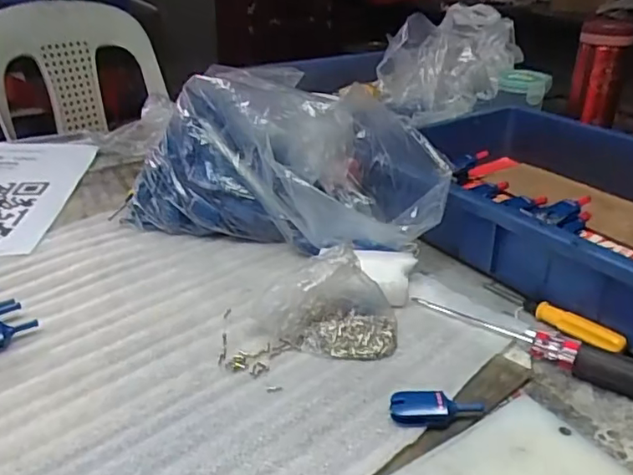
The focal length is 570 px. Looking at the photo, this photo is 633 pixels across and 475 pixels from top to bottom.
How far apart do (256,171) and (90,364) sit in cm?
22.0

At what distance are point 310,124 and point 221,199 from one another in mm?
114

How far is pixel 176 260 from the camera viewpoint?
21.15 inches

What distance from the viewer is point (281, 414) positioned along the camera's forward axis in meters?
0.363

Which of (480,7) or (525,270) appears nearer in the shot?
(525,270)

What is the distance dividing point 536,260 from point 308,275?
7.63 inches

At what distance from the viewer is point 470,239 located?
1.670 feet

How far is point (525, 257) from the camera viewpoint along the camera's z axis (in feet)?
1.553

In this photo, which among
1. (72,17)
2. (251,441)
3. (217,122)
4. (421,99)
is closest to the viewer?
(251,441)

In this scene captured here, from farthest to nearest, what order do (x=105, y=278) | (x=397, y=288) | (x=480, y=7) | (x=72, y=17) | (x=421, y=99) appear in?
(x=72, y=17)
(x=480, y=7)
(x=421, y=99)
(x=105, y=278)
(x=397, y=288)

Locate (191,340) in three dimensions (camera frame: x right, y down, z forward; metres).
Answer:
(-0.094, 0.078, 0.425)

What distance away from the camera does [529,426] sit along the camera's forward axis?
0.351m

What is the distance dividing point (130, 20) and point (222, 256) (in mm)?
912

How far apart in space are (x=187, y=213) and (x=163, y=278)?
3.30 inches

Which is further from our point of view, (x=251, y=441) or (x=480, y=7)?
(x=480, y=7)

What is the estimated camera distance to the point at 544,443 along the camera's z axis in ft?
1.110

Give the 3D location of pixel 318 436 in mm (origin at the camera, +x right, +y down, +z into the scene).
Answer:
(1, 122, 348)

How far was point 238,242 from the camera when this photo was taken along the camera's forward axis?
563mm

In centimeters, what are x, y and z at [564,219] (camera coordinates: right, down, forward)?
(25.0, -1.8, 57.2)

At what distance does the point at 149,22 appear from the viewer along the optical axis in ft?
8.106

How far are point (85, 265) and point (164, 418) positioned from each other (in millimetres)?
219

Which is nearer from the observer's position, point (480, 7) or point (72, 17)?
point (480, 7)

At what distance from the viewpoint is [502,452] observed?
331 millimetres
